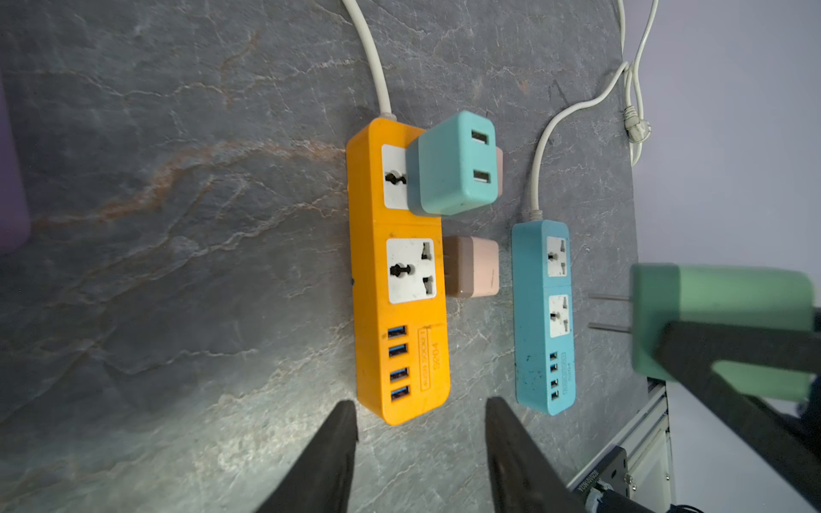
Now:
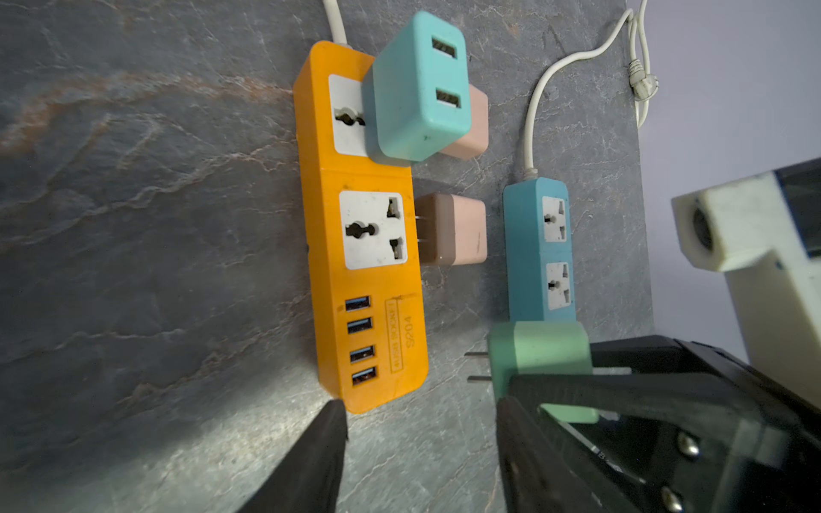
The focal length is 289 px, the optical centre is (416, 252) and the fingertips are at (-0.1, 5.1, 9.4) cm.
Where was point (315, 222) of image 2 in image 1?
[366, 265]
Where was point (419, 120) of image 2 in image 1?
[460, 194]
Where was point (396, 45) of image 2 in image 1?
[441, 131]
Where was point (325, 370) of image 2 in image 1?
[365, 386]
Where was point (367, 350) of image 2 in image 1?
[403, 371]
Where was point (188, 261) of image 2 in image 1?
[263, 292]
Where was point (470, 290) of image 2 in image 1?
[481, 317]
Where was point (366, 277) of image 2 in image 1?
[404, 309]
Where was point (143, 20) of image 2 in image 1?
[239, 100]
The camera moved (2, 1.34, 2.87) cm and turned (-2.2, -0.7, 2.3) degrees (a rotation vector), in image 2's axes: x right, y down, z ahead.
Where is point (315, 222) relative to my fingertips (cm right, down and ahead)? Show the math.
Same point in image 1: (366, 265)
Lens distortion: small
With the camera's turn undone = (366, 265) rotated by (2.2, 0.7, -2.3) degrees = (370, 256)
Parallax in x = 370 - 315 = 55 px
Pixels from centre = 370 - 416 = -46 px
Depth = (focal length · move right - pixels from centre · move ahead) / parallax = (289 · 2 - (-46) · 2.87) / 55 = (578 - (-132.02)) / 55 = 710.02 / 55 = 12.9 cm
Right of the camera = (x - centre x) · depth / focal length = (315 - 416) · 12.9 / 289 = -4.5 cm
Down from the camera = (y - centre y) · depth / focal length = (222 - 252) · 12.9 / 289 = -1.3 cm
Offset = (right, down, depth) - fingertips = (-4.5, -1.3, 12.9) - (-0.1, 5.1, 9.4) = (-4.4, -6.4, 3.5) cm
Would the fingertips close on that exact spot? no
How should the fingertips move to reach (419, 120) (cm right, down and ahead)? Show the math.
Same point in image 1: (460, 194)
Lens distortion: small
With the camera's turn undone = (460, 194) rotated by (2.2, 0.7, -2.3) degrees = (461, 180)
Parallax in y = 180 - 120 = 60 px
Pixels from centre = 180 - 252 = -72 px
Depth = (focal length · move down - pixels from centre · move ahead) / parallax = (289 · 1.34 - (-72) · 2.87) / 60 = (387.26 - (-206.64)) / 60 = 593.9 / 60 = 9.9 cm
Right of the camera ≈ 0.1 cm
Down from the camera ≈ -4.2 cm
Offset = (right, down, depth) - fingertips = (0.1, -4.2, 9.9) - (-0.1, 5.1, 9.4) = (0.2, -9.3, 0.5) cm
Would the fingertips close on that exact spot? no
